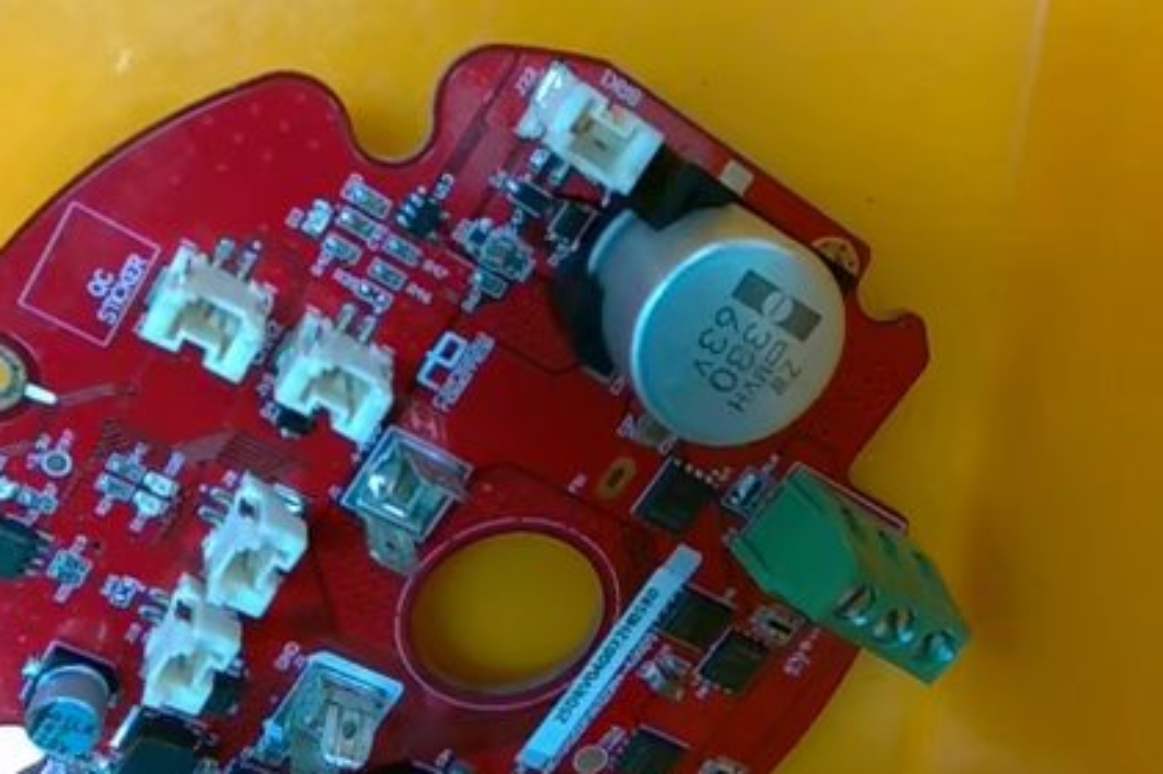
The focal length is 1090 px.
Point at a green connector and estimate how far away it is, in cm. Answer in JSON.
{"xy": [854, 565], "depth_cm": 8.5}
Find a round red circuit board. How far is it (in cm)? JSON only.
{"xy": [432, 507], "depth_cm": 9.2}
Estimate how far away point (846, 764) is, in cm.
11.5
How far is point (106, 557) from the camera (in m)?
0.09
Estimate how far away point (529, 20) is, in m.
0.09
